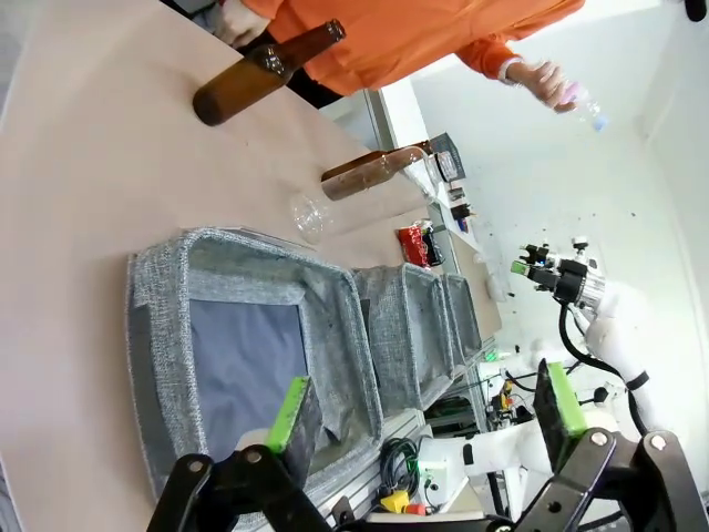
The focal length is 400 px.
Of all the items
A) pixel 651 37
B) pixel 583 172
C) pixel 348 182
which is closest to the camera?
pixel 348 182

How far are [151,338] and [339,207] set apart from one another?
1.426ft

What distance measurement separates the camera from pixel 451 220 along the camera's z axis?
2134 millimetres

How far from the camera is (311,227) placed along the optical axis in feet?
1.944

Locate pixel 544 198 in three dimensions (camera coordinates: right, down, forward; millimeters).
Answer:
(1601, -619, 3104)

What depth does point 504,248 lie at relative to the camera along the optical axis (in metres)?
3.242

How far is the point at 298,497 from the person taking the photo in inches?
3.10

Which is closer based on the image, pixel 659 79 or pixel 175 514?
pixel 175 514

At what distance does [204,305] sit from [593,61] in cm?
270.7

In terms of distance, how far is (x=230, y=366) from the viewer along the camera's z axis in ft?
1.219

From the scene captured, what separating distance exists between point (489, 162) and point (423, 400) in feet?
10.185

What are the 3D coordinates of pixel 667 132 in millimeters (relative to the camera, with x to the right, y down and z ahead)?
(2427, -1085, 2305)

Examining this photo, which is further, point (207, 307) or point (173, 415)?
point (207, 307)

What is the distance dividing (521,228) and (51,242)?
338.7 centimetres

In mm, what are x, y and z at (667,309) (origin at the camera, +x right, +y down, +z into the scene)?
(2561, 308, 2577)

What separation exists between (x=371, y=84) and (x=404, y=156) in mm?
371

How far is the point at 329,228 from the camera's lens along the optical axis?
640 millimetres

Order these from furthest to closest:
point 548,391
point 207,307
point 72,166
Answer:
point 207,307 → point 72,166 → point 548,391

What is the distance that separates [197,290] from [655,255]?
3472 mm

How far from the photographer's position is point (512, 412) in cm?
233.4

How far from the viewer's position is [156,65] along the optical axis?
373mm

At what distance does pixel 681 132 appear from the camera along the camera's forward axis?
2.106 m
